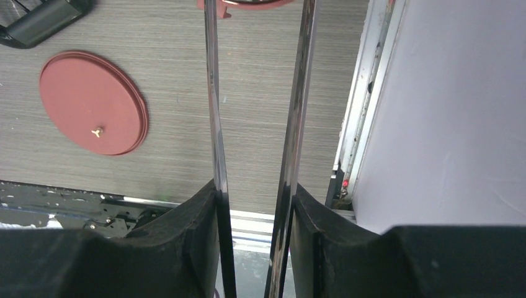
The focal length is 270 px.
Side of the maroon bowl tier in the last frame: left.
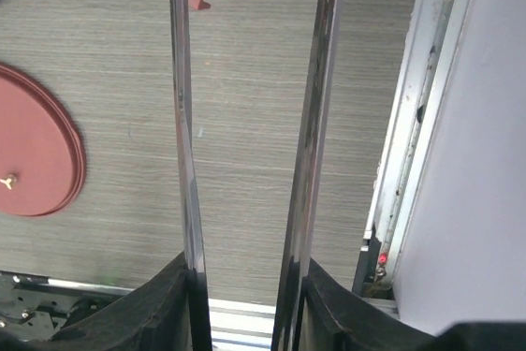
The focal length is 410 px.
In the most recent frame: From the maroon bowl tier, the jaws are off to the right as seen in the photo.
